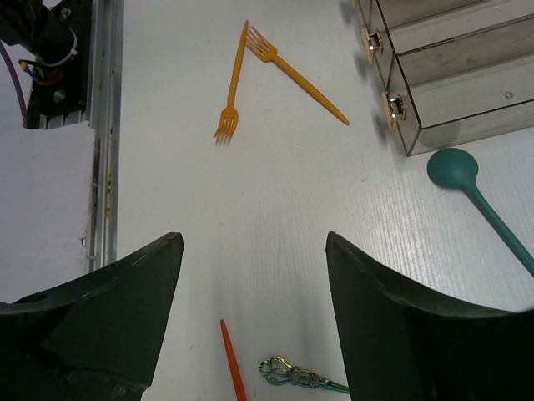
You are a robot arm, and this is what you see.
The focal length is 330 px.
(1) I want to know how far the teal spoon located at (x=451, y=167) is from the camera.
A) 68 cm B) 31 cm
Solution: B
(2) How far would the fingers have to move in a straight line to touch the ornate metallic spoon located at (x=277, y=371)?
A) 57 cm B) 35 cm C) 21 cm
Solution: C
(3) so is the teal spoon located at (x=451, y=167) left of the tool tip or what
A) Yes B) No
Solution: B
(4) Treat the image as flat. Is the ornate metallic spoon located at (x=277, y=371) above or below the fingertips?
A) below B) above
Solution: A
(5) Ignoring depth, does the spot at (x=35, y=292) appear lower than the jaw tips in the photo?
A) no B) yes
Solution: B
